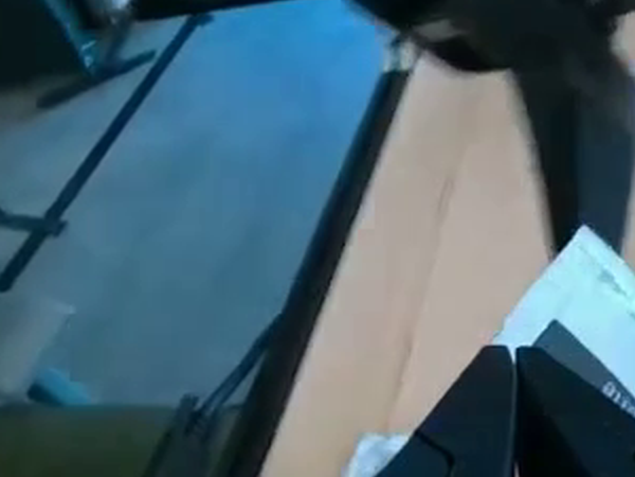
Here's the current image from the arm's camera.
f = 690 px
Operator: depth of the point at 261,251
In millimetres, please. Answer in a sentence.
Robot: Looking through the camera, the point at 261,251 is about 1599 mm away.
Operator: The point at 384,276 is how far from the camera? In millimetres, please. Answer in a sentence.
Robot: Along the camera's viewing axis, the point at 384,276 is 331 mm out.
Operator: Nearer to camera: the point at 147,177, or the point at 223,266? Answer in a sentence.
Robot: Between the point at 223,266 and the point at 147,177, the nearer to the camera turns out to be the point at 223,266.
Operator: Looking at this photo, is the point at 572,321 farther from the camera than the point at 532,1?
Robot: No
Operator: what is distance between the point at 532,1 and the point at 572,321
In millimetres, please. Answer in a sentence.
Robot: The distance separating the point at 532,1 and the point at 572,321 is roughly 71 mm.
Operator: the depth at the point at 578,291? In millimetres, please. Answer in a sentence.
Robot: The camera is separated from the point at 578,291 by 125 mm.
